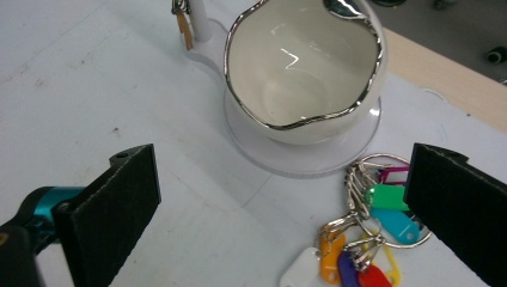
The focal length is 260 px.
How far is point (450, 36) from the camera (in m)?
1.140
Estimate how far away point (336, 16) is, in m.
0.186
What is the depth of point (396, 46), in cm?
33.9
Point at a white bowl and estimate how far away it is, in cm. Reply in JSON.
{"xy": [306, 62], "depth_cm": 26.7}
